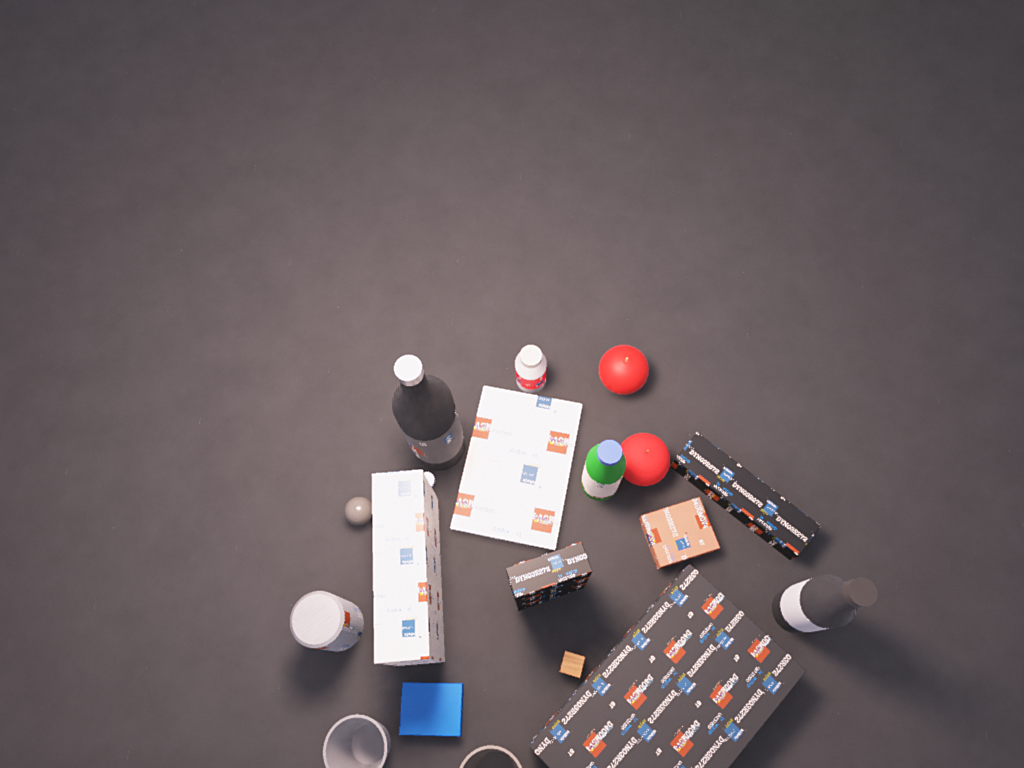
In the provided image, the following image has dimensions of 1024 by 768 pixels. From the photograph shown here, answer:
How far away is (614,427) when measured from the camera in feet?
3.705

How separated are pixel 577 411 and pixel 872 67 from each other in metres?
0.833

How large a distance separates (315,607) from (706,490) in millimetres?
541

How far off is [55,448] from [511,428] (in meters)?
0.676

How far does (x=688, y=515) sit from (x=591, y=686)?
261mm

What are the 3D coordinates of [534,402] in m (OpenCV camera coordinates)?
(0.033, 0.027, 1.133)

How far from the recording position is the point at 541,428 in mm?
1119

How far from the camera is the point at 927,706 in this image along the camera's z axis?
0.985 m

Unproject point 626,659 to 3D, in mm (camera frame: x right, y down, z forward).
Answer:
(142, 343, 960)

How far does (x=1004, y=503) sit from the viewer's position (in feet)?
3.524

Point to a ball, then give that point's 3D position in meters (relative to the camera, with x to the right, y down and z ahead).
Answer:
(358, 511), at (-0.210, 0.175, 1.056)

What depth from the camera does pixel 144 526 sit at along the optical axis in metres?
1.096

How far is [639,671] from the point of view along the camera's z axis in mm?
954

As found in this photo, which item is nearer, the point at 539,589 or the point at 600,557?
the point at 539,589

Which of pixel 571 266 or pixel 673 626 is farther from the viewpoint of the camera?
pixel 571 266

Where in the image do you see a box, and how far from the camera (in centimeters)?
[673,688], 94.6 centimeters

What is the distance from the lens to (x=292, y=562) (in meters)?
1.072

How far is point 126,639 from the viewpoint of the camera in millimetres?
1042
